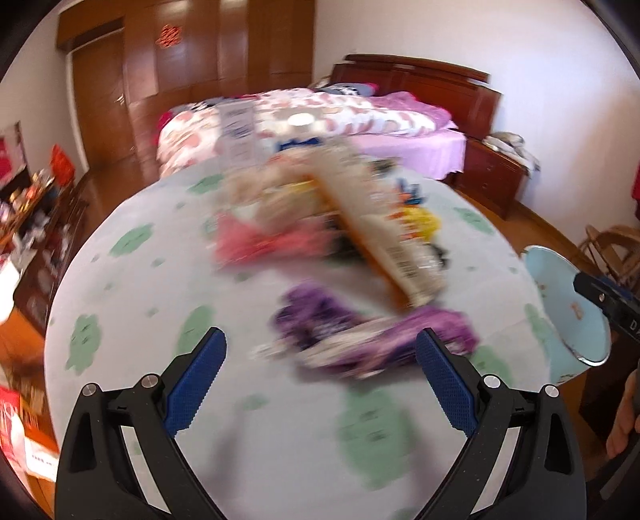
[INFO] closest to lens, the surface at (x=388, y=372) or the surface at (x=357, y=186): the surface at (x=388, y=372)
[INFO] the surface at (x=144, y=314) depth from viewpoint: 7 inches
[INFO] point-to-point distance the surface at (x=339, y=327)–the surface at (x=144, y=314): 7 inches
